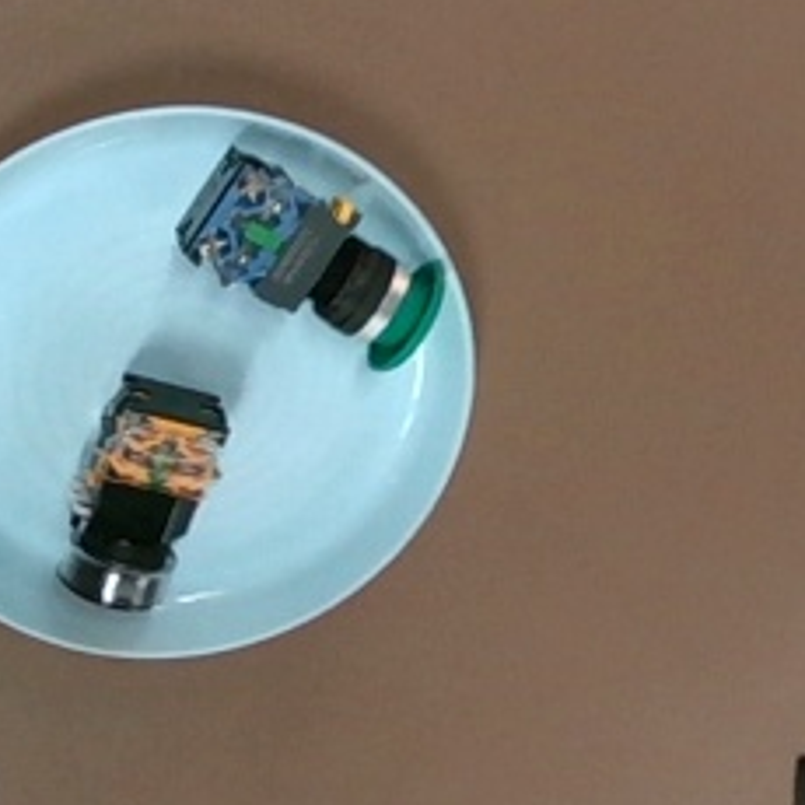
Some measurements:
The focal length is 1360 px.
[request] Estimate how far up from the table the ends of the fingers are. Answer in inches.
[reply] 11.1 inches.
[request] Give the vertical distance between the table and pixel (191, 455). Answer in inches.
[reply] 1.1 inches.
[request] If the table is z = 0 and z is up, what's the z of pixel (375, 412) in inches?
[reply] 0.0 inches.
